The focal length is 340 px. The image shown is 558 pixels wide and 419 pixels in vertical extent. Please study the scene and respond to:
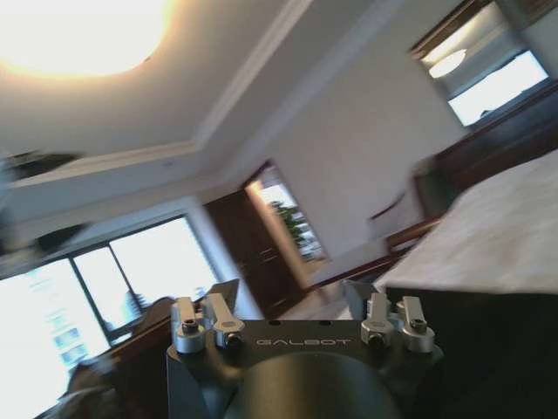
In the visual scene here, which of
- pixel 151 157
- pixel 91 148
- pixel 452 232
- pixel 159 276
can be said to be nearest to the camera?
pixel 452 232

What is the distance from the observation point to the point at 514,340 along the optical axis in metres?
0.32

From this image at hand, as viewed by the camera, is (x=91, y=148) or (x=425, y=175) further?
(x=91, y=148)

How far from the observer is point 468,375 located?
0.31m

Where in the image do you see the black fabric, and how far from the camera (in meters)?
[487,348], 0.328 meters

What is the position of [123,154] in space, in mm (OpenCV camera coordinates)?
(-1625, -630, 3646)

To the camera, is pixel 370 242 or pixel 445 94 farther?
pixel 370 242

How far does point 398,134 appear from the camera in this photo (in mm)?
3652

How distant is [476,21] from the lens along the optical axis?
2.90 meters

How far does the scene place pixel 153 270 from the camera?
4.68 m

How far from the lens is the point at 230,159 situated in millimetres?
5167

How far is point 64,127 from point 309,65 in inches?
99.67

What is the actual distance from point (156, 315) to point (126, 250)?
0.99m

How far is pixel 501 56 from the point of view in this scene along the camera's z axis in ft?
9.38

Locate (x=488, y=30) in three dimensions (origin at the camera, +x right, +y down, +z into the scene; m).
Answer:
(1.809, -1.542, 2.868)

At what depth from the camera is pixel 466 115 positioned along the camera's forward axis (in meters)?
3.15

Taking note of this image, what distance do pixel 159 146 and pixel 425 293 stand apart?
3.80m

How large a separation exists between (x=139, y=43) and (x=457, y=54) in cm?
270.1
